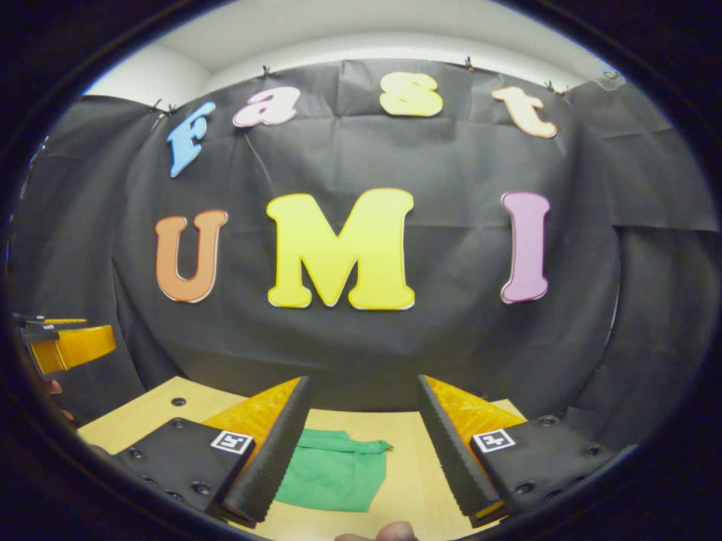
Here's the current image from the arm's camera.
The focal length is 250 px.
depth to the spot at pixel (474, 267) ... 511 millimeters
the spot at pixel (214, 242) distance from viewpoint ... 572 millimeters
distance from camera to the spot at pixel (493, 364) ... 511 millimeters
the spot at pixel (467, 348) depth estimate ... 513 millimeters
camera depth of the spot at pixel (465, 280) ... 512 millimeters
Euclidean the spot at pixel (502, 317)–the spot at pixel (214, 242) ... 775 millimeters
